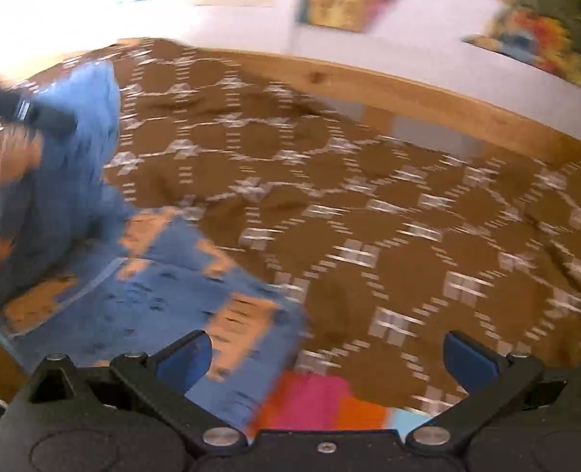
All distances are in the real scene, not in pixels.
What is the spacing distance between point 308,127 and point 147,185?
0.788 feet

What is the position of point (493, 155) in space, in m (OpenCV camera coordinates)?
(0.294, -0.121, 0.453)

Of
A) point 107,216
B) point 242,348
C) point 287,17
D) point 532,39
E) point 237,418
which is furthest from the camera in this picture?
point 287,17

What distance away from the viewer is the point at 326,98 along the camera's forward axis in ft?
1.755

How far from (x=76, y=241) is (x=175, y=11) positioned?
60.2cm

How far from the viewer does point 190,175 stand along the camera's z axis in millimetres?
395

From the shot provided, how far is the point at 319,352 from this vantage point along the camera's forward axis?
0.874 feet

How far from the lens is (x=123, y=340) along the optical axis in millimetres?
242

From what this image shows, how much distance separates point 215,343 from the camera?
0.246 m

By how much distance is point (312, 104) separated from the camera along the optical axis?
0.525 meters

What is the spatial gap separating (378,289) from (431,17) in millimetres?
465

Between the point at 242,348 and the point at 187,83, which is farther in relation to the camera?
the point at 187,83

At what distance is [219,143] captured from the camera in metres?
0.450

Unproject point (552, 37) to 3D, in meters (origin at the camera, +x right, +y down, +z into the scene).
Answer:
(0.404, -0.327, 0.388)

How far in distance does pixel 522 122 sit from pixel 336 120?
27.9cm

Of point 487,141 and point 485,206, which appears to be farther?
point 487,141

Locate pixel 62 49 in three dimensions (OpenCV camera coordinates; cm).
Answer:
(-73.3, -58.5, 84.3)

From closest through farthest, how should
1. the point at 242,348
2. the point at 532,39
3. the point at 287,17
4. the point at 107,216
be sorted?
1. the point at 242,348
2. the point at 107,216
3. the point at 532,39
4. the point at 287,17

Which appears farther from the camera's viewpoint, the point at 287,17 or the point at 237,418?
the point at 287,17

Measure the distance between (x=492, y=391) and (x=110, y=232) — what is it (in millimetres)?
357

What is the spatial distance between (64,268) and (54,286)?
0.83 inches

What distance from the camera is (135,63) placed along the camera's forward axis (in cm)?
46.3

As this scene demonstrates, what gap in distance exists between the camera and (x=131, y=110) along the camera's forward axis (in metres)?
0.431
